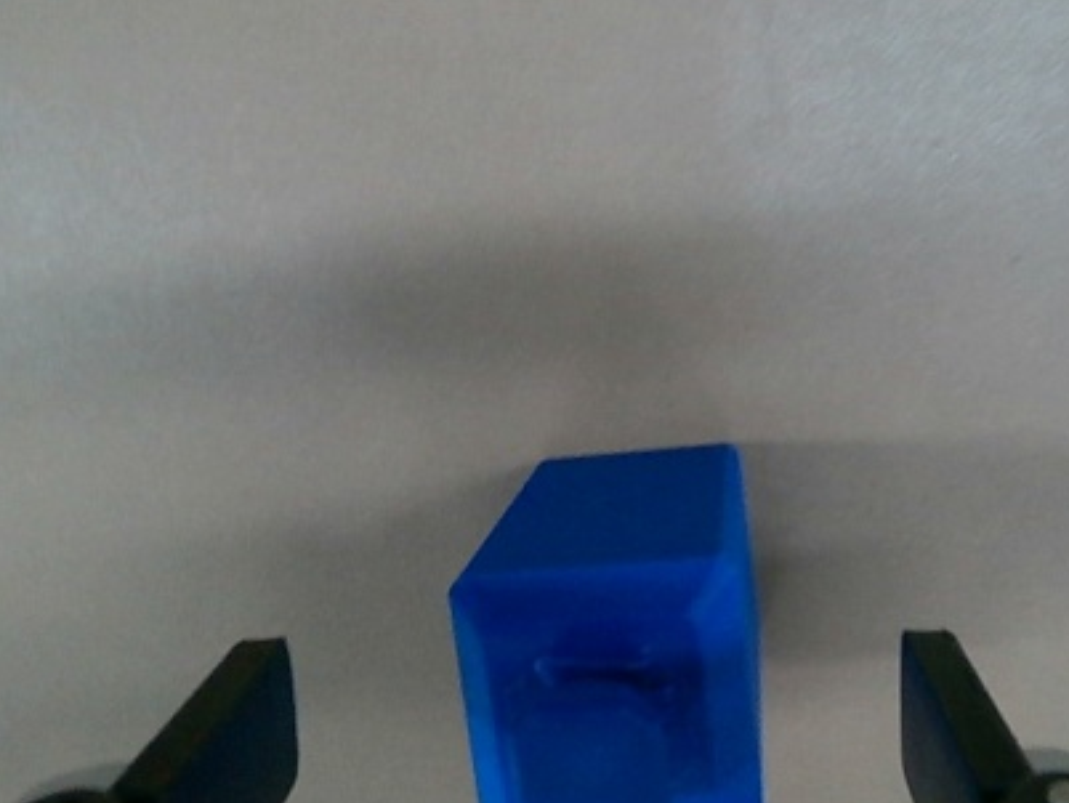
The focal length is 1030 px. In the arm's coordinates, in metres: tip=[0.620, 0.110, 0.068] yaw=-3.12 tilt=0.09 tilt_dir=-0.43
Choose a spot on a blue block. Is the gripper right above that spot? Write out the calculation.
Blue block: at (602, 604)
Where the gripper would land: (612, 612)
Gap right in the image ≈ -0.001 m
Gap up in the image ≈ 0.001 m
Image right, in the arm's axes = (cos(yaw), sin(yaw)) = (cos(-3.12), sin(-3.12)) = (-1.000, -0.022)
Image up, in the arm's axes = (-sin(yaw), cos(yaw)) = (0.022, -1.000)
Move = gap right × image right + gap up × image up = -0.001 × (-1.000, -0.022) + 0.001 × (0.022, -1.000) = (0.001, -0.001) m
Target = tip + move = (0.620, 0.110) + (0.001, -0.001) = (0.621, 0.109) m
Length of the move = √(0.001² + (-0.001)²) = 0.001 m
Lined up (within 0.02 m)? 0.001 < 0.02, so yes
